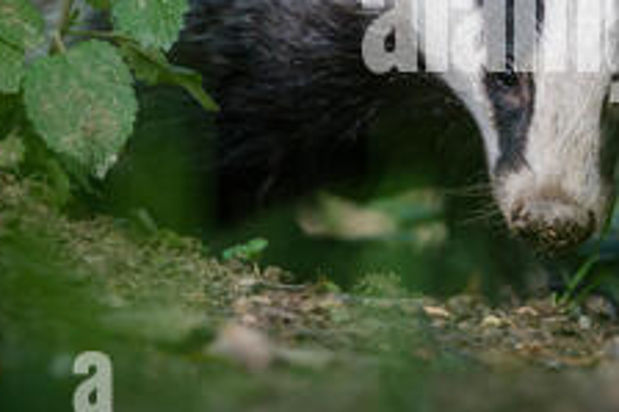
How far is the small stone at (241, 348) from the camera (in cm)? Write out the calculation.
Endpoints: (214, 335), (275, 356)
Actual size ≈ 8.9 cm
Apparent size = sqrt((275 - 214)^2 + (356 - 335)^2) = 65 px
Focal length ≈ 1500 px
Depth = focal length * actual size / apparent size = 1500 * 8.9 / 65 = 205.4 cm
